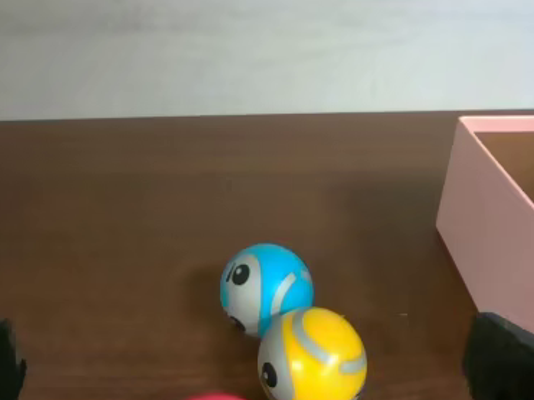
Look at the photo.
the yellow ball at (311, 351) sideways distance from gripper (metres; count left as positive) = -0.032
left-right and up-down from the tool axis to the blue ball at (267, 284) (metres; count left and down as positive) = (-0.012, 0.107)
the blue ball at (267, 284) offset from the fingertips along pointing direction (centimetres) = 14.9
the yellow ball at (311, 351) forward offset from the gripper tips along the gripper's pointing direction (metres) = 0.099
